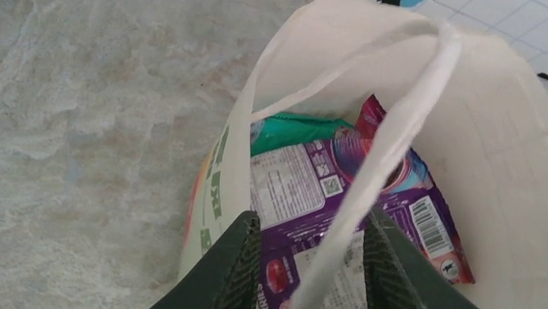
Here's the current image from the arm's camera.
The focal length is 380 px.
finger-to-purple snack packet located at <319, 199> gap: 152mm.
